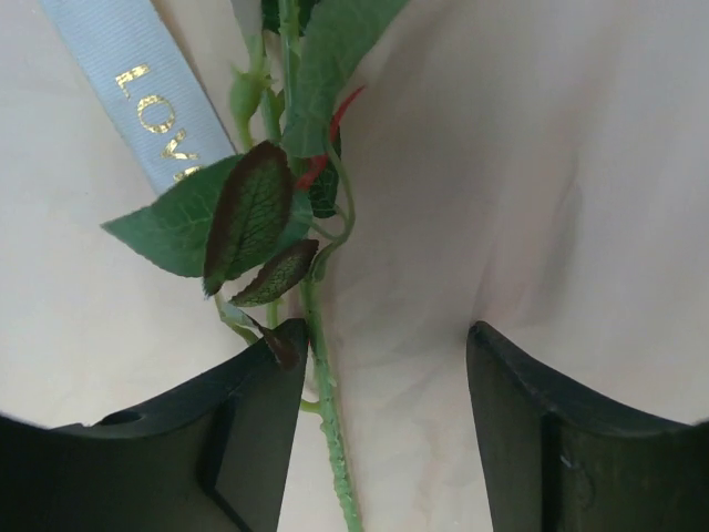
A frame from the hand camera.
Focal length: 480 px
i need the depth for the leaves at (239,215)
Somewhere near 9.0 centimetres.
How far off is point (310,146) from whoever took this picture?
Estimated at 10.9 centimetres.
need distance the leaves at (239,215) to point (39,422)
Somewhere around 14.2 centimetres.
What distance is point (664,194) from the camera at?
The camera is 12.3 centimetres from point (664,194).
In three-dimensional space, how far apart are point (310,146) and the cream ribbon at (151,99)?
I'd say 4.7 centimetres.
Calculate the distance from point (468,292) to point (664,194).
My estimate is 5.9 centimetres.
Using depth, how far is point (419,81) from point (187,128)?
Straight line: 6.1 centimetres.
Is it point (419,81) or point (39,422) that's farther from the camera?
I think point (39,422).
